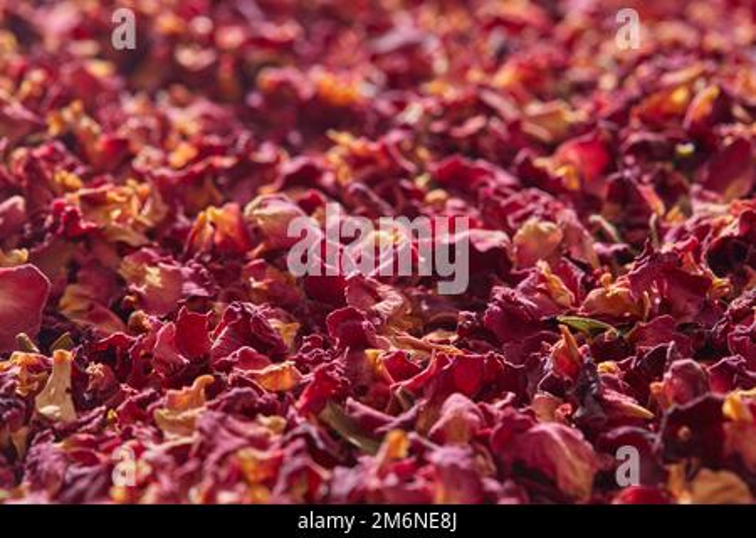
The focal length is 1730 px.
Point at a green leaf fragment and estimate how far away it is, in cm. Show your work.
Position in the image: (585, 325)
Edges: (556, 318), (614, 330)
Apparent size = √((614 - 556)² + (330 - 318)²) = 59 px
True size ≈ 1.4 cm
Depth = focal length · true size / apparent size = 1730 · 1.4 / 59 = 41.1 cm
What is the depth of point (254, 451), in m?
0.37
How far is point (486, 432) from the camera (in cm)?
37.5
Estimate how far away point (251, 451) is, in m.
0.36
